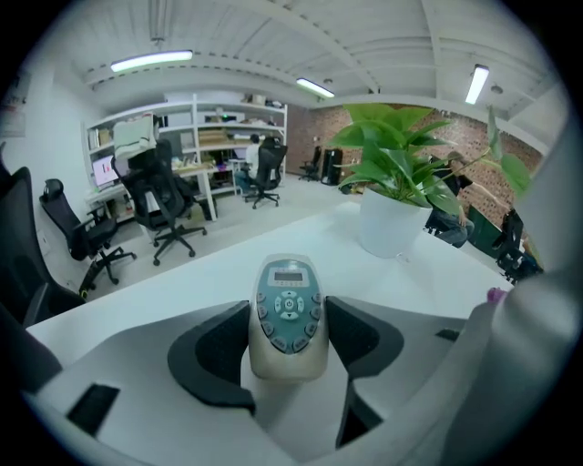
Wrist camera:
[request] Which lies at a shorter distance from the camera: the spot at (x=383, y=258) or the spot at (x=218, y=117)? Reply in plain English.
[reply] Comparing the spot at (x=383, y=258) and the spot at (x=218, y=117), the smaller distance from the camera belongs to the spot at (x=383, y=258).
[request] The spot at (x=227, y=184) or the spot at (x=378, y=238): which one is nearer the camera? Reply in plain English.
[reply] In this photo, of the spot at (x=227, y=184) and the spot at (x=378, y=238), the one closer to the camera is the spot at (x=378, y=238).
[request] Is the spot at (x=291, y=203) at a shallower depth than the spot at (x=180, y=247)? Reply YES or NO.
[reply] NO
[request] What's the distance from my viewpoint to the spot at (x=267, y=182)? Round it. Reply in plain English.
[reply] The spot at (x=267, y=182) sits 2.1 m from the camera.
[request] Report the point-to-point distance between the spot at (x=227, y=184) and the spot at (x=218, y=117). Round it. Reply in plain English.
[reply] The distance from the spot at (x=227, y=184) to the spot at (x=218, y=117) is 1.4 m.
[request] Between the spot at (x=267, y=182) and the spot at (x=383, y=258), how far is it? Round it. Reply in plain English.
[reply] The estimated distance from the spot at (x=267, y=182) to the spot at (x=383, y=258) is 2.1 m.
